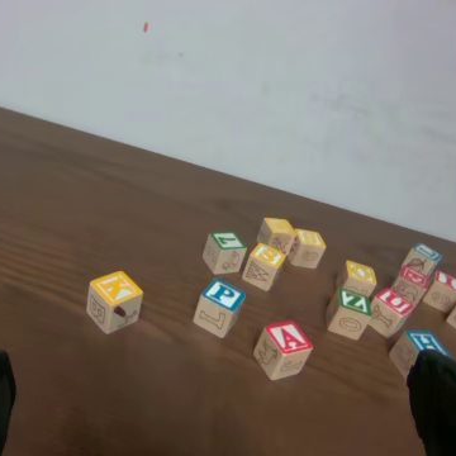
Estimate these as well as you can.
Query: Left or right: where is the blue-faced cube located at (221, 298) relative to the jaws? Use a full sentence.
Result: Compared with the jaws, the blue-faced cube located at (221, 298) is off to the right.
Query: What lateral offset do the fingertips have to make up to be aligned with the wooden cube located at (283, 350)? Use a full sentence.
Result: The horizontal offset in the image from the tool tip to the wooden cube located at (283, 350) is 5.5 cm to the right.
Query: Compute the distance along the gripper's forward axis from the finger tips to the blue-faced cube located at (221, 298). Use a full sentence.
Result: Projected onto the approach axis, the distance from the fingertips to the blue-faced cube located at (221, 298) comes to 19.9 cm.
Query: Forward gap along the gripper's pointing direction between gripper tips and the wooden cube located at (283, 350)? Use a full sentence.
Result: Ignoring sideways offset, the wooden cube located at (283, 350) is ahead of the fingertips along the approach axis by 15.8 cm.
